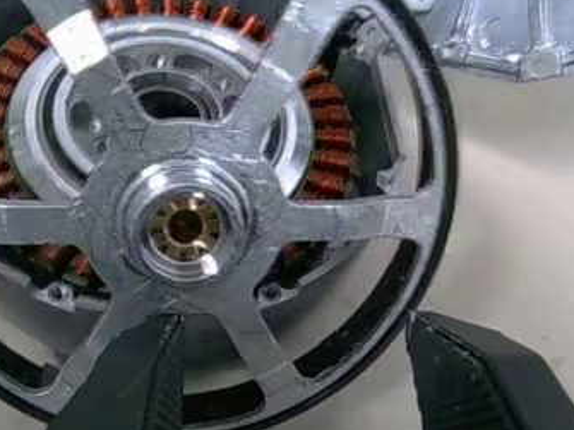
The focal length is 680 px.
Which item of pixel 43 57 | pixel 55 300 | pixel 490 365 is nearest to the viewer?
pixel 490 365

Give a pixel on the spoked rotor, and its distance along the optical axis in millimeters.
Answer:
[173, 175], 91 millimeters

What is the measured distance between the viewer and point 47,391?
0.097 metres

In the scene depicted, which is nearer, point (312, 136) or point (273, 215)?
point (273, 215)

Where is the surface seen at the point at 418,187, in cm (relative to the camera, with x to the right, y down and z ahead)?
(2.0, -0.4, 10.9)

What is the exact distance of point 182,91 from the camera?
0.135m

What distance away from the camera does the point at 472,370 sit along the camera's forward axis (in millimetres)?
79

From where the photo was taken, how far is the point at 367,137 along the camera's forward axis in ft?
0.453

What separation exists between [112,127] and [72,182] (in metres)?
0.038

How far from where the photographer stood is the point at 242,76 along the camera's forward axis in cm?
13.9

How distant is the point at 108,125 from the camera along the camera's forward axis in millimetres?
85

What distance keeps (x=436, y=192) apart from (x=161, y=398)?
0.178ft

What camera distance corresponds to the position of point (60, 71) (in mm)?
133

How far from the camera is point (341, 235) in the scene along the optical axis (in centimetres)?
10.3

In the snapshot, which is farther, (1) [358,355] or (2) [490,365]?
(1) [358,355]

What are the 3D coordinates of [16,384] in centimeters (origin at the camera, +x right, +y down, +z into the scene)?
(-4.3, 2.7, 10.3)

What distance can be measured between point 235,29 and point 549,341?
9.3cm
